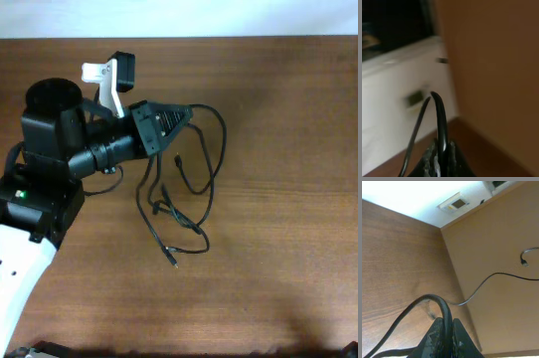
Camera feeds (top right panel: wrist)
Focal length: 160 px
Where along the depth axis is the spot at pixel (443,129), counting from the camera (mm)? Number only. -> 85
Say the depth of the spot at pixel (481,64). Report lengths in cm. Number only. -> 49.0
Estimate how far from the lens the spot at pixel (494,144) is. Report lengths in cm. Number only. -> 63.5
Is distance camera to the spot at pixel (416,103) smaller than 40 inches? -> yes
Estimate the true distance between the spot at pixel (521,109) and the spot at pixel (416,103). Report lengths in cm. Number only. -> 36.9
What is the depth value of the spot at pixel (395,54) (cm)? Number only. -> 53.6
